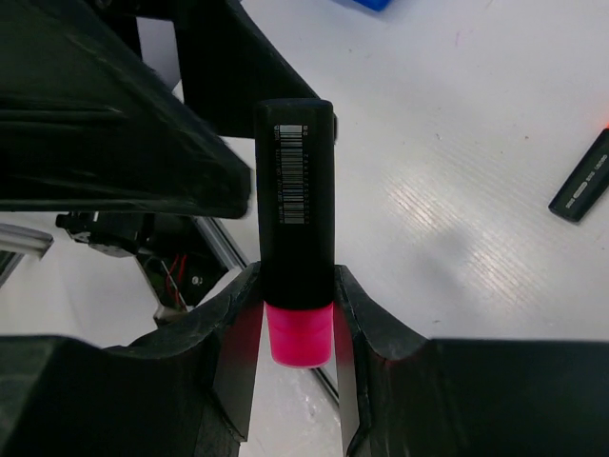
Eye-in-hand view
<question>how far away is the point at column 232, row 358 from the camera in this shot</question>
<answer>approx. 8.0 cm</answer>
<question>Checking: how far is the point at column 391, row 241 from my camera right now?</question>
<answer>approx. 36.0 cm</answer>
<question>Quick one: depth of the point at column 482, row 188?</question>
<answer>approx. 33.0 cm</answer>
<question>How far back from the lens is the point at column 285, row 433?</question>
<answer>approx. 35.3 cm</answer>
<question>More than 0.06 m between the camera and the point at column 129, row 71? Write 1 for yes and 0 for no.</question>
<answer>1</answer>
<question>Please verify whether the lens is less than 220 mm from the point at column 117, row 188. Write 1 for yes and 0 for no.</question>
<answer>1</answer>
